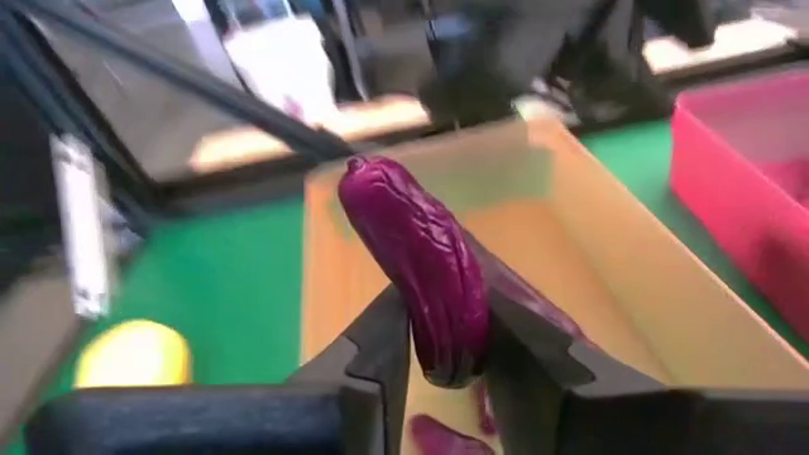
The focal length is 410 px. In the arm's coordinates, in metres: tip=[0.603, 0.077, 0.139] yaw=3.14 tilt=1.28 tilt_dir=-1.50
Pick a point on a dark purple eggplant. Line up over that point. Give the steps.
Dark purple eggplant: pixel (417, 271)
Spot straight below the gripper: (446, 299)
Gap right in the image ≈ -0.002 m
Gap up in the image ≈ -0.012 m, ignoring height (the point only appears above the landing spot because of the viewpoint)
Image right, in the arm's axes = (cos(yaw), sin(yaw)) = (cos(3.14), sin(3.14)) = (-1.000, 0.002)
Image up, in the arm's axes = (-sin(yaw), cos(yaw)) = (-0.002, -1.000)
Move = gap right · image right + gap up · image up = -0.002 · (-1.000, 0.002) + (-0.012) · (-0.002, -1.000) = (0.002, 0.012) m
Goal = tip + move = (0.603, 0.077) + (0.002, 0.012) = (0.605, 0.089) m
Distance to move = √(0.002² + 0.012²) = 0.012 m
Lined up before the move (within 0.02 m)? 0.012 < 0.02, so yes
